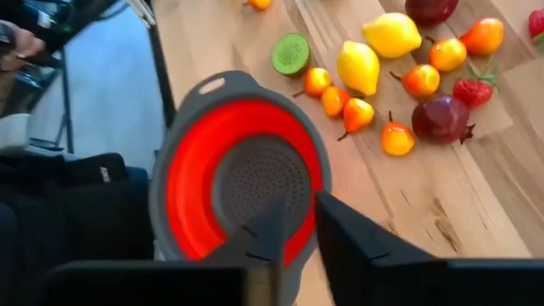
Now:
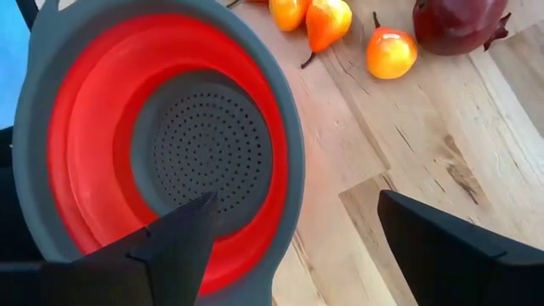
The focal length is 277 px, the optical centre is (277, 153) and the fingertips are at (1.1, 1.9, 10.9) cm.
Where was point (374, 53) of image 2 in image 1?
[386, 137]
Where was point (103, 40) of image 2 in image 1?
[216, 112]
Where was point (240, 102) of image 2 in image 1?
[292, 158]
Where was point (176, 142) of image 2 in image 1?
[244, 179]
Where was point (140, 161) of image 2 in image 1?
[217, 190]
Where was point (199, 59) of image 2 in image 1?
[271, 128]
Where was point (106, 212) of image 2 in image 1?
[194, 224]
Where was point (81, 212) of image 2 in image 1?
[180, 221]
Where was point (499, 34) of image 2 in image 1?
[468, 136]
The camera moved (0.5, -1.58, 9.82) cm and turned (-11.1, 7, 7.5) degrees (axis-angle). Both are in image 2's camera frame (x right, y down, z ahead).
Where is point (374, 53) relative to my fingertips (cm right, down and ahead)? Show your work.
Same point in image 1: (386, 137)
Lens distortion: small
Corrected for the turn = (386, 137) rotated by (11.1, -7, -7.5) degrees = (345, 72)
Shift in x = 345 - 374 = -29 px
Pixels from centre = 345 - 277 = 68 px
Depth = (focal length · move right - pixels from centre · move ahead) / shift = (277 · 0.5 - 68 · 9.82) / (-29) = (138.5 - 667.76) / (-29) = -529.26 / (-29) = 18.3 cm
Right of the camera = (x - centre x) · depth / focal length = (374 - 277) · 18.3 / 277 = 6.4 cm
Down from the camera = (y - centre y) · depth / focal length = (53 - 153) · 18.3 / 277 = -6.6 cm
From the fingertips = (right, down, depth) - fingertips = (6.4, -6.6, 18.3) - (1.1, 1.9, 10.9) = (5.3, -8.5, 7.4) cm
Between the fingers? no
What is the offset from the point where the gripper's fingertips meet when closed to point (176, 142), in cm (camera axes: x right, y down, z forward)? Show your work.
Same point in image 1: (244, 179)
Lens distortion: small
Corrected for the turn = (244, 179) rotated by (11.1, -7, -7.5) degrees = (209, 132)
Shift in x = 209 - 176 = 33 px
Pixels from centre = 209 - 277 = -68 px
Depth = (focal length · move right - pixels from centre · move ahead) / shift = (277 · 0.5 - (-68) · 9.82) / 33 = (138.5 - (-667.76)) / 33 = 806.26 / 33 = 24.4 cm
Right of the camera = (x - centre x) · depth / focal length = (176 - 277) · 24.4 / 277 = -8.9 cm
Down from the camera = (y - centre y) · depth / focal length = (142 - 153) · 24.4 / 277 = -1.0 cm
From the fingertips = (right, down, depth) - fingertips = (-8.9, -1.0, 24.4) - (1.1, 1.9, 10.9) = (-10.0, -2.9, 13.5) cm
Between the fingers? no
